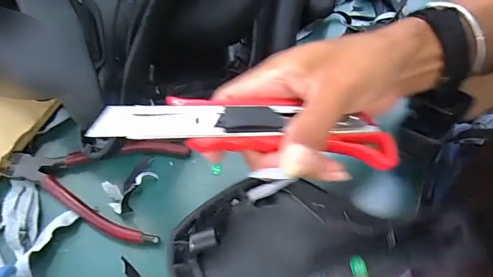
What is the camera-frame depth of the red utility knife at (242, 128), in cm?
20.7
